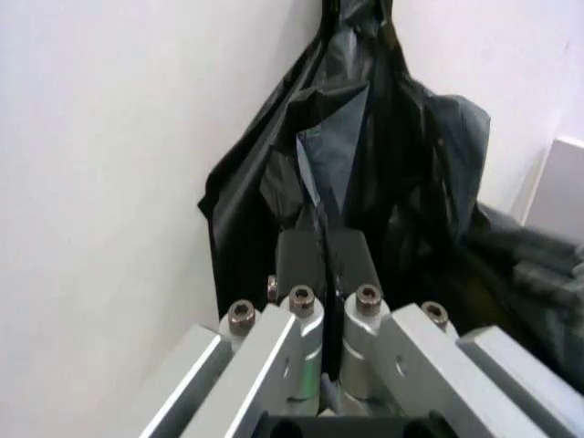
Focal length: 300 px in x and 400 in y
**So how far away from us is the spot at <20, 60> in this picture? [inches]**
around 7 inches

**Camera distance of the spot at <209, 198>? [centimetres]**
around 28 centimetres

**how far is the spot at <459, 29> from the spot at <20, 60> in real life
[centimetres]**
around 43 centimetres

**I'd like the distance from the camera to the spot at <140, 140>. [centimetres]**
around 23 centimetres

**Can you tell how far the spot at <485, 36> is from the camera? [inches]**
around 15 inches

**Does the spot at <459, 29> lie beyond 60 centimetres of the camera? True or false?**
false

